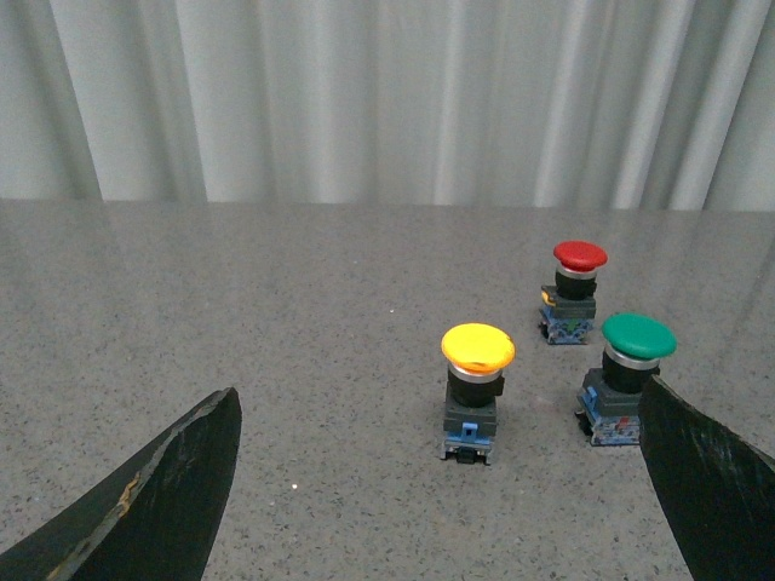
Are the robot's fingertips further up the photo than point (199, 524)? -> yes
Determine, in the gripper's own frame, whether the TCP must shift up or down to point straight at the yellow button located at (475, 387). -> down
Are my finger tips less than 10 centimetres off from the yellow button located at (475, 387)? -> no
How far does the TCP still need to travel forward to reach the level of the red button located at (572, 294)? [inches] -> 9.6 inches
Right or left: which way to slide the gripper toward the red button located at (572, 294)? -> right
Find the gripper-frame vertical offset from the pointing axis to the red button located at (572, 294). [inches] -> down 4.5 inches
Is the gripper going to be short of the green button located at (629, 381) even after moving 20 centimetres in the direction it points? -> no
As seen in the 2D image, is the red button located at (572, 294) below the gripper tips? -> no
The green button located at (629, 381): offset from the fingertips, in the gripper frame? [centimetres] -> right 12.9 centimetres, down 10.9 centimetres, forward 13.6 centimetres
